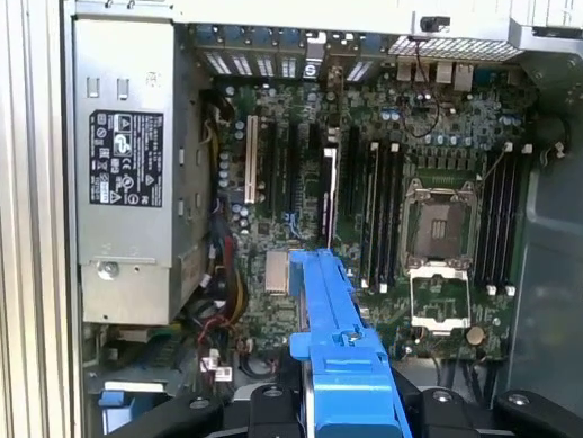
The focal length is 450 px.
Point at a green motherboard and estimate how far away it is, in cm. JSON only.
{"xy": [444, 139], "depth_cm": 45.9}
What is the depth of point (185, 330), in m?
0.43
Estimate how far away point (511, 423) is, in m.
0.11
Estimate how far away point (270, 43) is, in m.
0.33
